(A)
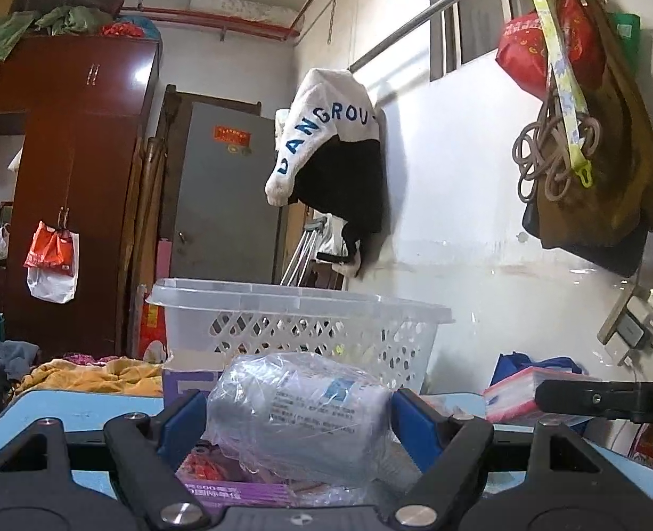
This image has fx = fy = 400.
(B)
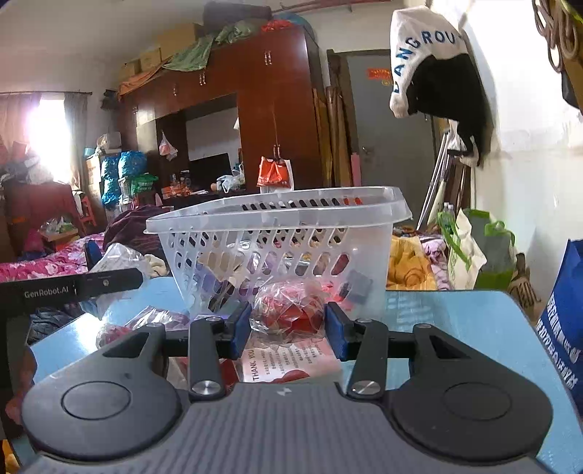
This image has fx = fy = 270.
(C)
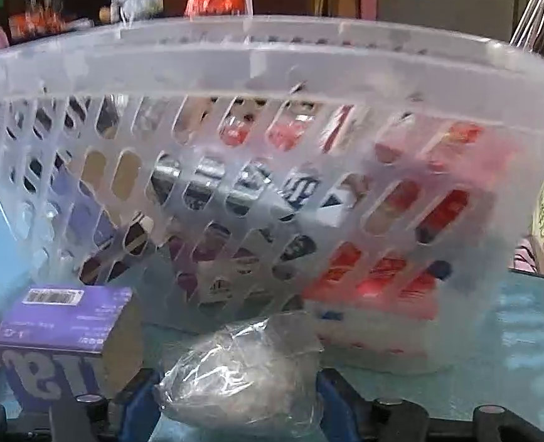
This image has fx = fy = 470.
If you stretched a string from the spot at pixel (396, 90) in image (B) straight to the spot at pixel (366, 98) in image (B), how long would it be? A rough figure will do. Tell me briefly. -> approx 5 feet
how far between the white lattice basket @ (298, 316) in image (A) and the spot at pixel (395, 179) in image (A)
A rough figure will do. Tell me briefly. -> Roughly 4 feet.
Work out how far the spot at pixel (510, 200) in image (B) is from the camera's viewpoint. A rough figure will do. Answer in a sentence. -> The camera is 3 feet from the spot at pixel (510, 200) in image (B).
